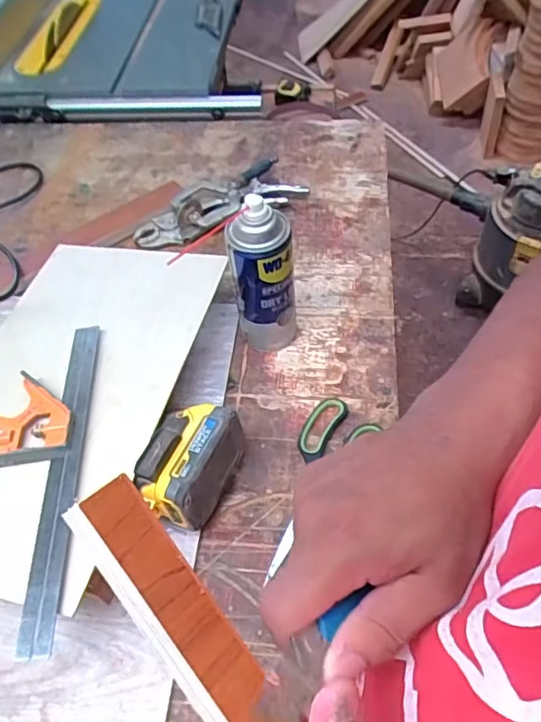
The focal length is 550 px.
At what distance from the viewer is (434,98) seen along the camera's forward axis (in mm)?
2615

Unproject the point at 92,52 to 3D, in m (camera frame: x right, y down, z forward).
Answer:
(-0.339, -0.588, 1.053)

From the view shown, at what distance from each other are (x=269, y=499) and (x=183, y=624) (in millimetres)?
340

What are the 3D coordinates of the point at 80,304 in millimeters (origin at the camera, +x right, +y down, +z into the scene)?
(-206, -61, 599)

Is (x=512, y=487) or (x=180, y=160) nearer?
(x=512, y=487)

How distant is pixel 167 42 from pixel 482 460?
1.092 m

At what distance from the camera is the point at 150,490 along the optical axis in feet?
1.518

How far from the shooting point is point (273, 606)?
0.729 ft

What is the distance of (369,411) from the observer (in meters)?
0.585

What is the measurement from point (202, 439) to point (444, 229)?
5.695 feet

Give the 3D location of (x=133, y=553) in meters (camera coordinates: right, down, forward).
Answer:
(-0.050, 0.070, 0.202)

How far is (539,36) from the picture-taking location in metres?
2.011

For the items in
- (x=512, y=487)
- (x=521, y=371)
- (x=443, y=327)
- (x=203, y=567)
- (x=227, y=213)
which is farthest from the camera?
(x=443, y=327)

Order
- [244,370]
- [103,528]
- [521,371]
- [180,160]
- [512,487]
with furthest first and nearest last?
[180,160] → [244,370] → [521,371] → [512,487] → [103,528]

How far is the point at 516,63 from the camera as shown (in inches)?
83.44

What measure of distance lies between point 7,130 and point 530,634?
1.051 m

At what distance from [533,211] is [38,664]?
145.8 centimetres

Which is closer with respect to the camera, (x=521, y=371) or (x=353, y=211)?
(x=521, y=371)

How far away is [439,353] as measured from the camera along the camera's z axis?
65.80 inches

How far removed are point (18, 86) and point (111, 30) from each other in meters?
0.230

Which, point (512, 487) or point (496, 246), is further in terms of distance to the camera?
point (496, 246)

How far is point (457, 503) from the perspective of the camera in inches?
9.06

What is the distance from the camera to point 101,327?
57.4 cm
